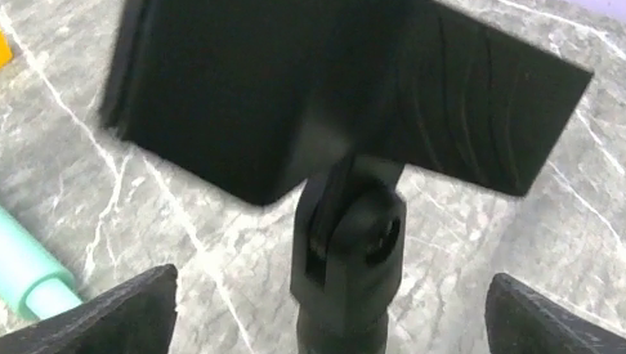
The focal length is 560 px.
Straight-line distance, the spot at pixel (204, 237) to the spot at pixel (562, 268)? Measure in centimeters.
around 21.3 centimeters
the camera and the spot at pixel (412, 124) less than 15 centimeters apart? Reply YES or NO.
YES
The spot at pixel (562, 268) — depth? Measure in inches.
around 12.4 inches
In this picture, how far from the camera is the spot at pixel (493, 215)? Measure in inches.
around 13.5 inches
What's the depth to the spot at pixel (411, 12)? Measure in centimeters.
around 8.2 centimeters
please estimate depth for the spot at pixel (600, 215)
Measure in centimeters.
around 34.2 centimeters
